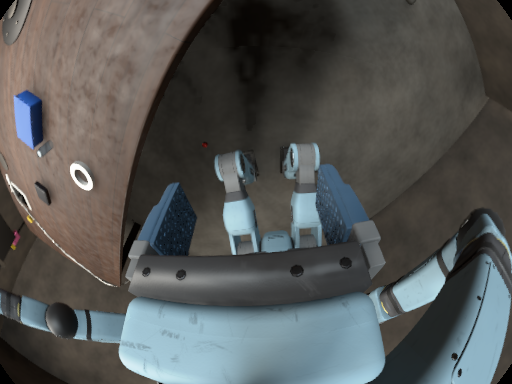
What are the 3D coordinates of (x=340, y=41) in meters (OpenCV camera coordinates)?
(0.505, -0.899, 0.770)

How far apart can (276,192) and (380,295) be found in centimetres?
125.0

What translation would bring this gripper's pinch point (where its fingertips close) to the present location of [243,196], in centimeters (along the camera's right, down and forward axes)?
(-5.2, 1.8, 69.5)

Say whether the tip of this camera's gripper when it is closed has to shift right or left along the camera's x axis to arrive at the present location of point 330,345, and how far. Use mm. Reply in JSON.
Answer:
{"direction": "right", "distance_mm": 25}

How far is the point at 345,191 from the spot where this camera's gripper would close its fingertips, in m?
0.065

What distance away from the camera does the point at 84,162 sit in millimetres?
429

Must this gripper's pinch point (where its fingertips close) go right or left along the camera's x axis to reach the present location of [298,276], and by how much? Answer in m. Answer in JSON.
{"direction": "right", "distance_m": 0.018}

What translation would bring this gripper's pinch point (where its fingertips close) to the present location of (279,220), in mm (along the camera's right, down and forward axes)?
(236, 280, 1678)

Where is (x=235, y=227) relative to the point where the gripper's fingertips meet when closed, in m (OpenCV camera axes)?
(-0.087, 0.156, 0.681)

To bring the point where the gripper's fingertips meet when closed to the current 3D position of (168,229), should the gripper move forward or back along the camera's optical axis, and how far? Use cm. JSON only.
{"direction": "back", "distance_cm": 3.0}

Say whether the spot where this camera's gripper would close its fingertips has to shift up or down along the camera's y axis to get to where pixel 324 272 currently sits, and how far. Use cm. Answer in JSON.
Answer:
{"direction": "down", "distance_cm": 2.6}

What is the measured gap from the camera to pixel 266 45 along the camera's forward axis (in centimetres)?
82.6

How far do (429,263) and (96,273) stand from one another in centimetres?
222.2

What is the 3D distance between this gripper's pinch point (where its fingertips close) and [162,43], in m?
0.374

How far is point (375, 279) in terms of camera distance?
4.710 feet

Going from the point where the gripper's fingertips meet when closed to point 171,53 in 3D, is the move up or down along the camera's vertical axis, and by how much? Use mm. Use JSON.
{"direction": "up", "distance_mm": 280}

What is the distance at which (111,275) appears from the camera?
114.8 centimetres

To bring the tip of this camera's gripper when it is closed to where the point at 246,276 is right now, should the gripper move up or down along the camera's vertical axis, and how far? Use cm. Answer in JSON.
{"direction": "down", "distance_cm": 2.8}

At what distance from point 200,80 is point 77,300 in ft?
10.239

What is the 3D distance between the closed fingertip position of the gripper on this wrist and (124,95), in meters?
0.425
